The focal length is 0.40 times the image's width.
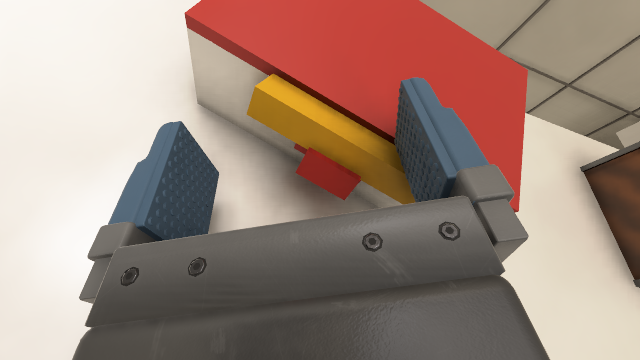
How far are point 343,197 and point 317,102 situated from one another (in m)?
0.051

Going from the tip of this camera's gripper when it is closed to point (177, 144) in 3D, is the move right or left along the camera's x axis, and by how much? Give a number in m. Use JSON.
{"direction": "left", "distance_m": 0.048}

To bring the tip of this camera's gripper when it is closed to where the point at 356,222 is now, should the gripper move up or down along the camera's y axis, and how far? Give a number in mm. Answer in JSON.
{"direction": "down", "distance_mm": 33}

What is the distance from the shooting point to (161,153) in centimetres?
10.5

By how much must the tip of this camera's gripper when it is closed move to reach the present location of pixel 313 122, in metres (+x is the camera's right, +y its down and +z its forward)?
(0.008, -0.004, -0.004)

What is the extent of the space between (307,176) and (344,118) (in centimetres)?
3.6

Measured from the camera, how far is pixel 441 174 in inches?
3.27

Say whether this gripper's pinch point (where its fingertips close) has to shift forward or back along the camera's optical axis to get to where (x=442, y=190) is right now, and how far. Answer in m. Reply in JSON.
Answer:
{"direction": "back", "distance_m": 0.044}

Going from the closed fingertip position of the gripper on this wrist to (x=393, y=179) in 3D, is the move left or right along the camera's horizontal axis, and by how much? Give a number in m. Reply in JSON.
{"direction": "right", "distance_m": 0.047}

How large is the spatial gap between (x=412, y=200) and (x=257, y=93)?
0.092 m

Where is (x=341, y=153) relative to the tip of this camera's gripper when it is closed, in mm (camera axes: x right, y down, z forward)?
(21, 10, 2)

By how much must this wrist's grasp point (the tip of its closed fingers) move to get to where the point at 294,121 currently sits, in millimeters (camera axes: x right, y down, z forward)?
(-1, -5, -1)

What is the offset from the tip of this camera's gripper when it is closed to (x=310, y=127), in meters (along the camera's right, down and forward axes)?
(0.006, -0.002, -0.002)

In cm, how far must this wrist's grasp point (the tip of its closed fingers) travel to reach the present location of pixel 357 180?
3.8

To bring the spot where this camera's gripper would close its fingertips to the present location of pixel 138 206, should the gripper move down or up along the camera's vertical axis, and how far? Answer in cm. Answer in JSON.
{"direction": "down", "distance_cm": 3.2}

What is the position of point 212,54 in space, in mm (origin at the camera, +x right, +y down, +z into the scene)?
(-58, -68, 145)

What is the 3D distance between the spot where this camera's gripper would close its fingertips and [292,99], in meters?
0.016

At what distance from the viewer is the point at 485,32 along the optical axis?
745mm

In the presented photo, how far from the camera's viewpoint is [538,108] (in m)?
0.954

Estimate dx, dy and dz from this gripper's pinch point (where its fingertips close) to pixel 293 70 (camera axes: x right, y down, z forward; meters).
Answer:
(-0.003, -0.033, 0.008)
